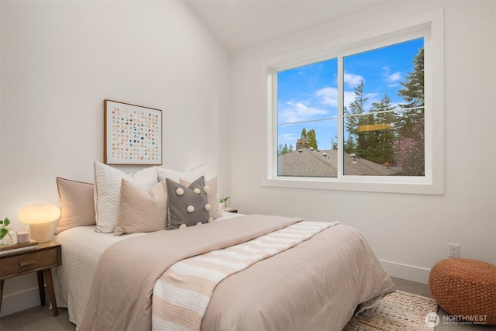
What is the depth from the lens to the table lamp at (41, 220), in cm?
212.5
